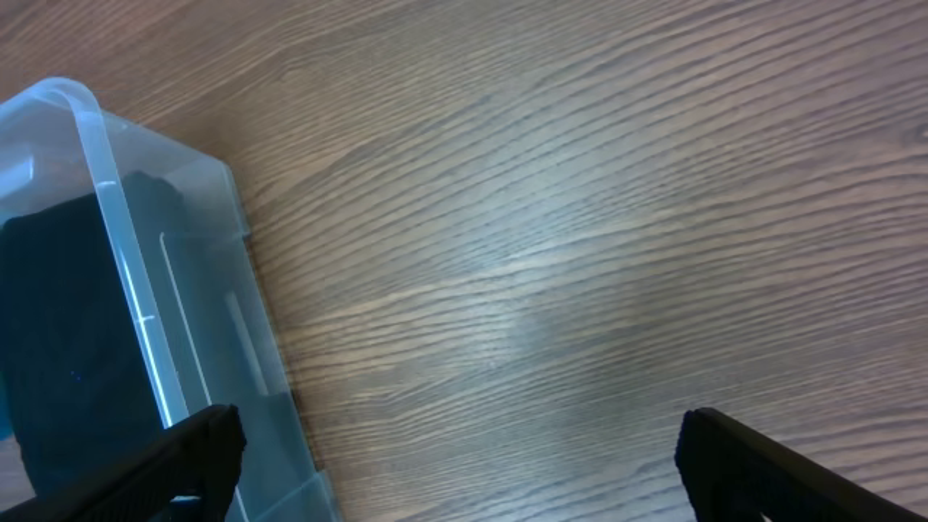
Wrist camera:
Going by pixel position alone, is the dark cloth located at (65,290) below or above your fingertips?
Above
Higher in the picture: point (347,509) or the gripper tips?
The gripper tips
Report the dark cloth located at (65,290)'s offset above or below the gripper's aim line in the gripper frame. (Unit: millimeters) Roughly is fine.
down: 105
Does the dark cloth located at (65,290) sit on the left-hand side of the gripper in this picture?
Yes
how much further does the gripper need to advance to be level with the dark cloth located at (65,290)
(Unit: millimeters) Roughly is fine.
252
